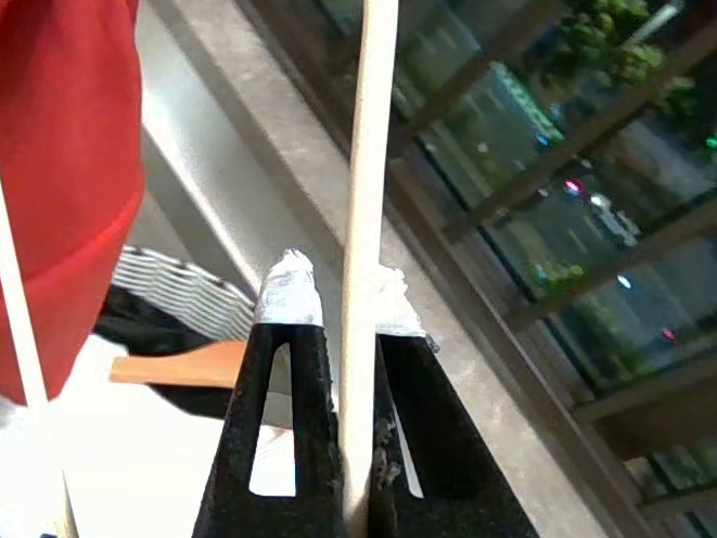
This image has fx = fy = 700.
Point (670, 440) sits 79.8 cm from the camera.
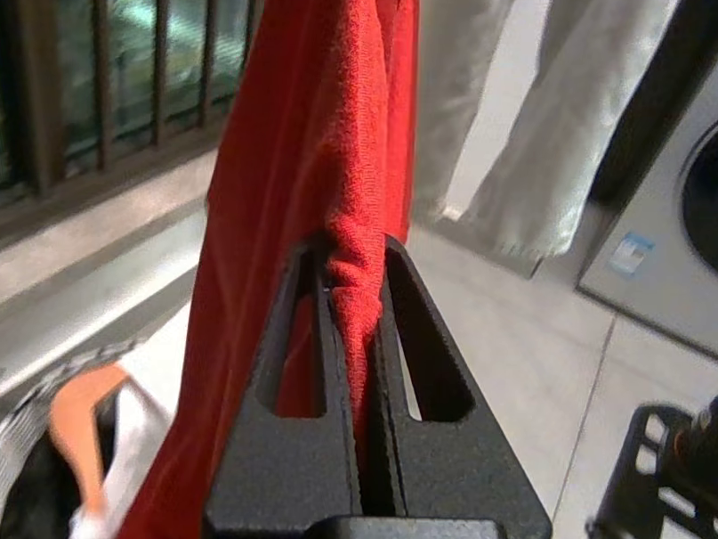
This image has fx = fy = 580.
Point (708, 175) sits 131.3 cm from the camera.
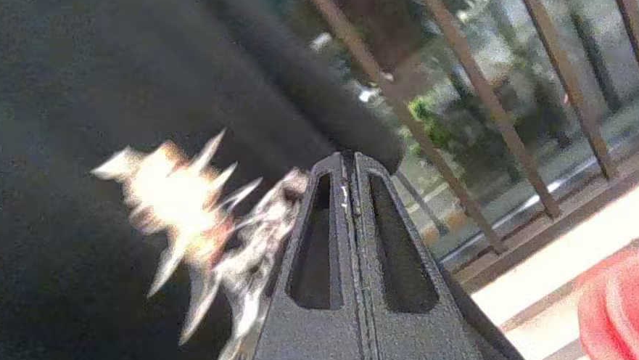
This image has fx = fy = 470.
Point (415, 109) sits 89.2 cm from the camera.
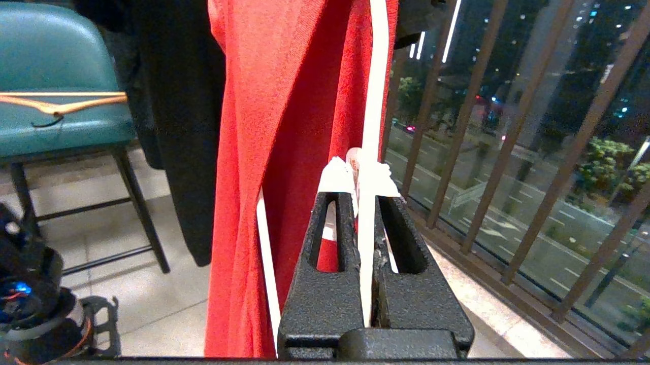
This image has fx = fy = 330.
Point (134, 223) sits 143.0 cm from the camera.
